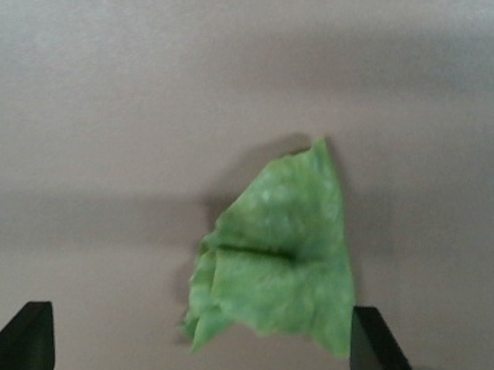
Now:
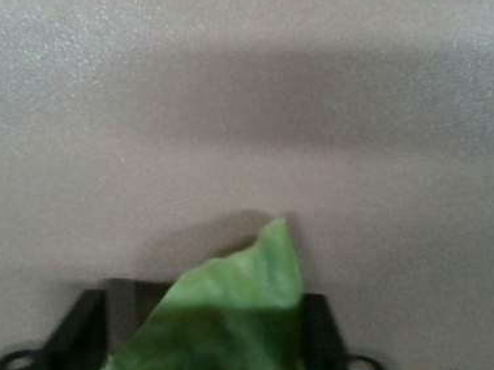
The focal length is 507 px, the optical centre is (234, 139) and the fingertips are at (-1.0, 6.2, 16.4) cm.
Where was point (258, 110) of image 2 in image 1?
[306, 71]
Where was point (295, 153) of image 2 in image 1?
[329, 96]
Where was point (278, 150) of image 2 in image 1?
[318, 95]
